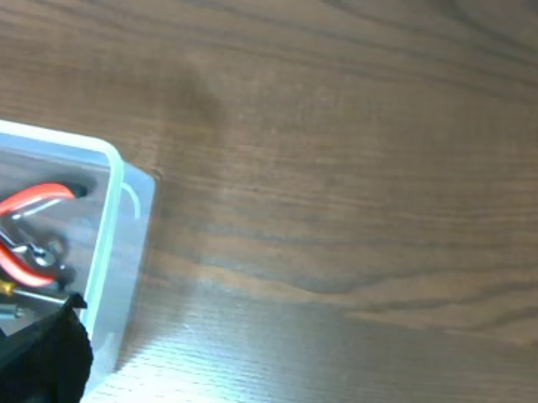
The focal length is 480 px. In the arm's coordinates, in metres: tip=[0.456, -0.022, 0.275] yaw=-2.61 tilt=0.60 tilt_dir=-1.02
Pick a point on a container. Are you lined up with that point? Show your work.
Container: pixel (3, 154)
Where the gripper would land, going straight down: (321, 279)
Gap right in the picture ≈ -0.262 m
Gap up in the picture ≈ 0.099 m
Picture right, in the arm's axes = (cos(yaw), sin(yaw)) = (cos(-2.61), sin(-2.61)) = (-0.862, -0.507)
Picture up, in the arm's axes = (-sin(yaw), cos(yaw)) = (0.507, -0.862)
Move = gap right · picture right + gap up · picture up = -0.262 · (-0.862, -0.507) + 0.099 · (0.507, -0.862) = (0.276, 0.047) m
New position = tip + move = (0.456, -0.022) + (0.276, 0.047) = (0.732, 0.025) m
Length of the move = √(0.276² + 0.047²) = 0.280 m
Lined up (within 0.02 m)? 0.280 ≥ 0.02, so no
